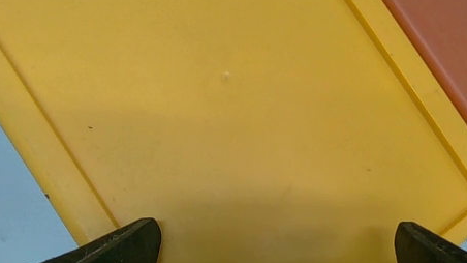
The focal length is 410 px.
**Question:** How far are the fingers' ends from the yellow lid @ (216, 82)?
**Answer:** 66 mm

